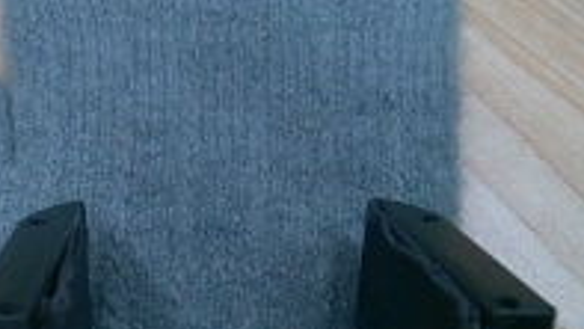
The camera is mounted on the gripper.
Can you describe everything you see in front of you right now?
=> A blue-grey, ribbed piece of fabric fills most of my view, lying on a pale surface with a wood-like grain. The black fingers of a gripper reach in from the bottom corners. A sliver of something dark shows at the left edge, but it is too cut off to identify.
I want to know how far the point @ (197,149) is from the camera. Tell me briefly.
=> Looks like 101 millimeters.
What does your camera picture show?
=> It shows a close view of blue-grey ribbed fabric on a light wood-look surface, with black gripper fingers at the bottom.
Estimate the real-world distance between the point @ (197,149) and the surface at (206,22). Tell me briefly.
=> 24 millimeters or so.
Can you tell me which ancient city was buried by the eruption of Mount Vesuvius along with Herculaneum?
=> Pompeii.
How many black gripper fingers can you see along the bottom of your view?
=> I can see two gripper fingers.
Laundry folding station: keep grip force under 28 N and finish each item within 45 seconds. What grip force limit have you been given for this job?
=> Under 28 N.
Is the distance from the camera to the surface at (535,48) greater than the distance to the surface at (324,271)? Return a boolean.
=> True
